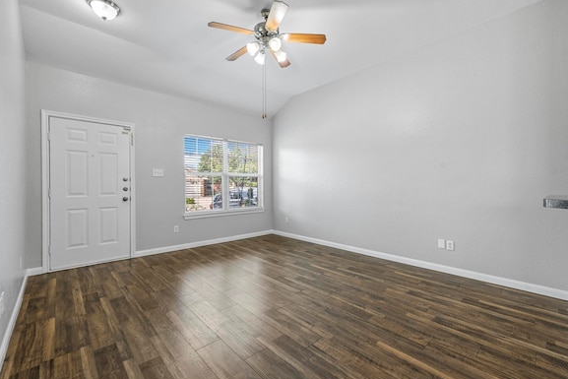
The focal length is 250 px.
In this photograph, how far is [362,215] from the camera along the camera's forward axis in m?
4.03

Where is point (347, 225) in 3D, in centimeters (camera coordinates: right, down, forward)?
(104, 60, 424)

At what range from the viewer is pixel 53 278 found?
116 inches

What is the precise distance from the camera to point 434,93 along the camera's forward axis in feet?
10.6

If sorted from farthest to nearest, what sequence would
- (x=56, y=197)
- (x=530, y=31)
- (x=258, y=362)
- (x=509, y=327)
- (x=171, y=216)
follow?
(x=171, y=216), (x=56, y=197), (x=530, y=31), (x=509, y=327), (x=258, y=362)

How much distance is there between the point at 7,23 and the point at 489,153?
4.57 m

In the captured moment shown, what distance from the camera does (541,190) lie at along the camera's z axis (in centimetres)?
260

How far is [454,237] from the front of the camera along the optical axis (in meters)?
3.15

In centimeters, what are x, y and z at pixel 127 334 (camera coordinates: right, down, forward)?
(-117, 107, 186)

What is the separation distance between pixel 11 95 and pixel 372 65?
163 inches

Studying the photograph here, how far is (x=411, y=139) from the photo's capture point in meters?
3.47

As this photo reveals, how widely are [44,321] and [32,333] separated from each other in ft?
0.60

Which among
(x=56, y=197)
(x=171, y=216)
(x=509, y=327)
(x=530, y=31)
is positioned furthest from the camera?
(x=171, y=216)

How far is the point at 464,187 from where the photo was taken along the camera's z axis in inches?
120

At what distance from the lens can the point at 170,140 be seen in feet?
13.7

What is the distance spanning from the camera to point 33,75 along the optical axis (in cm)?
302

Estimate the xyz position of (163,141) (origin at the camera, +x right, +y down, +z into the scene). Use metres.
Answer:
(-1.98, -0.80, 4.09)

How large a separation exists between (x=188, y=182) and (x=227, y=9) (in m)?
2.82

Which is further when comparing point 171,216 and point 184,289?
point 171,216

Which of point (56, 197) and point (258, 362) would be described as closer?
point (258, 362)

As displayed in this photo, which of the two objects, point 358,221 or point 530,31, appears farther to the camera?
point 358,221

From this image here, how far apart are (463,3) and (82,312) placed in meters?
4.61

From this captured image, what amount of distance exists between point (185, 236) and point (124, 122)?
205 centimetres
